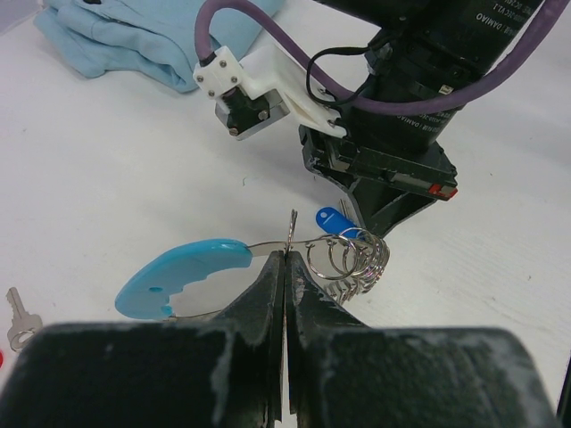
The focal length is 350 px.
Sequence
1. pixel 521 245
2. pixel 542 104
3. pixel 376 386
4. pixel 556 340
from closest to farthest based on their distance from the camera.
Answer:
pixel 376 386, pixel 556 340, pixel 521 245, pixel 542 104

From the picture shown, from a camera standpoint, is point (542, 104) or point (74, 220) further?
point (542, 104)

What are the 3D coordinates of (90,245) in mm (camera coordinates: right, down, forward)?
(-177, 29, 305)

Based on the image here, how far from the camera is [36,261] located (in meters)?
0.298

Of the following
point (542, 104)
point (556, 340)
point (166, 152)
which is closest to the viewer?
point (556, 340)

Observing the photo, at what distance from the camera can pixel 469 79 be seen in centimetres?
17.7

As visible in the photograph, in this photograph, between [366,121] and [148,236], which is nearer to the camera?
[366,121]

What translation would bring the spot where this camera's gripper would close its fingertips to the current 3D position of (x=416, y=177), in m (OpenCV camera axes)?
(0.079, -0.041, 0.064)

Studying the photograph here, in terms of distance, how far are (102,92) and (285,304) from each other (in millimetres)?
401

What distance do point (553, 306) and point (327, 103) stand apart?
0.252 meters

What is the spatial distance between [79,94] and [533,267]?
1.615ft

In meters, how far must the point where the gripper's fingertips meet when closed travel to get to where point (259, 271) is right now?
0.150

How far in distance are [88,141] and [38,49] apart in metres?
0.174

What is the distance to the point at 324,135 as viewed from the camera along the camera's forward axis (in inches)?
8.06

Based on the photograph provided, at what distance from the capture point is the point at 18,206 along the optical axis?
32.3 centimetres

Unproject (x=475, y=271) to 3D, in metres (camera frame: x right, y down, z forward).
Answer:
(0.158, 0.050, 0.295)

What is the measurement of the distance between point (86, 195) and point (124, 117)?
0.100 meters

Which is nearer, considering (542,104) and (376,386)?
(376,386)

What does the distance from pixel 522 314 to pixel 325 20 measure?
1.308 feet

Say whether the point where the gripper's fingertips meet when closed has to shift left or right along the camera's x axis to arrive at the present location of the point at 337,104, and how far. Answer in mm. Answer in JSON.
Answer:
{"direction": "right", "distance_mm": 29}

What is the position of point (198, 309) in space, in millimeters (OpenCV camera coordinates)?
(-74, 78, 279)

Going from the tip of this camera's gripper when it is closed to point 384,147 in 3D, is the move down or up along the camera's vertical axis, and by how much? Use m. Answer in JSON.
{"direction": "up", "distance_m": 0.058}

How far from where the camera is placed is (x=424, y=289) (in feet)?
0.943

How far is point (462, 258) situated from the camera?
300mm

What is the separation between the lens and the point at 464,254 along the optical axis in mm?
302

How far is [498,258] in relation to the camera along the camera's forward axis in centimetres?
30.0

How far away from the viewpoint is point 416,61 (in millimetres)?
177
